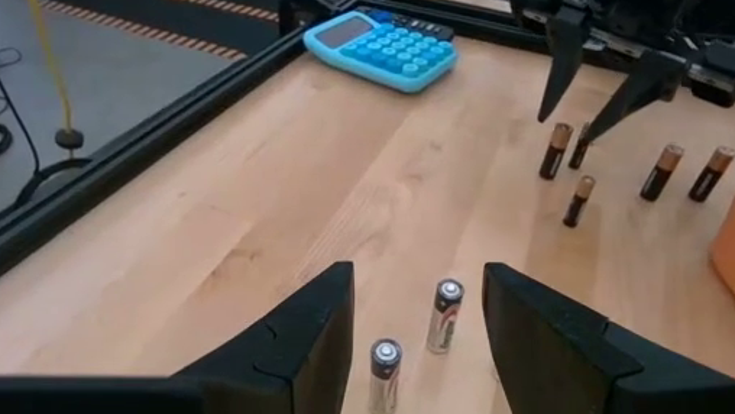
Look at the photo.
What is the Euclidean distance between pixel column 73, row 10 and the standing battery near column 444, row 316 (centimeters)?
Straight line: 328 centimetres.
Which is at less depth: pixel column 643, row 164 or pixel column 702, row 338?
Pixel column 702, row 338 is in front.
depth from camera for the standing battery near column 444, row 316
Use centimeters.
25 centimetres from the camera.
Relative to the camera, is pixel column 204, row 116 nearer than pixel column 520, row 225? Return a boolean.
false
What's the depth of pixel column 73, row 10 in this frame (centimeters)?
Its depth is about 275 centimetres.
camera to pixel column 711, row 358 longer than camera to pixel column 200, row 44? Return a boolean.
false
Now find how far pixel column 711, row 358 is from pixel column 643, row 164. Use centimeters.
I'd say 20 centimetres.
